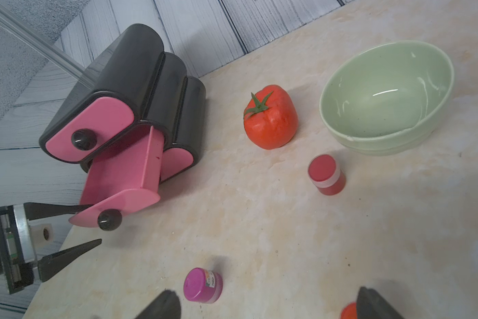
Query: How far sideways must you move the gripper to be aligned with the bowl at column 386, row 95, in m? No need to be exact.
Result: right by 0.13 m
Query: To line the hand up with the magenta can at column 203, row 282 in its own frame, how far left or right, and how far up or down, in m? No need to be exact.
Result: left by 0.07 m, down by 0.14 m
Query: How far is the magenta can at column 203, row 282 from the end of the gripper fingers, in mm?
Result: 188 mm
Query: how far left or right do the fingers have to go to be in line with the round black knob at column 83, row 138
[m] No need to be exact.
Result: left by 0.27 m
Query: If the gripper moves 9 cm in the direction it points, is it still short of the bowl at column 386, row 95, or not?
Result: yep
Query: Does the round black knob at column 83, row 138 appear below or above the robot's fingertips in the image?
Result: above
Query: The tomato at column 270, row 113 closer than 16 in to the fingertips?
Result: yep
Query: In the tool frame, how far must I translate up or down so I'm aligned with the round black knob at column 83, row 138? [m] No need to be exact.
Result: down by 0.03 m
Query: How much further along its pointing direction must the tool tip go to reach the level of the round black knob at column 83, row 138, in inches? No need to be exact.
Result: 10 in
